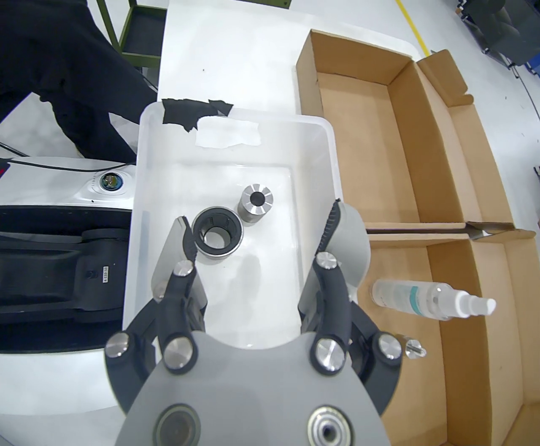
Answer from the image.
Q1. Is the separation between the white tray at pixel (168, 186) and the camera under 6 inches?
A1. no

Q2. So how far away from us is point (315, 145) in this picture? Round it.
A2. 10 inches

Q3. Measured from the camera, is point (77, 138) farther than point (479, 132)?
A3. yes

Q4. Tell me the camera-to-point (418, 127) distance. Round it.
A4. 13 inches

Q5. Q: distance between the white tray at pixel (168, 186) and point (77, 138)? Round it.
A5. 20 inches

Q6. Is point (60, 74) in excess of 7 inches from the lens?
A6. yes

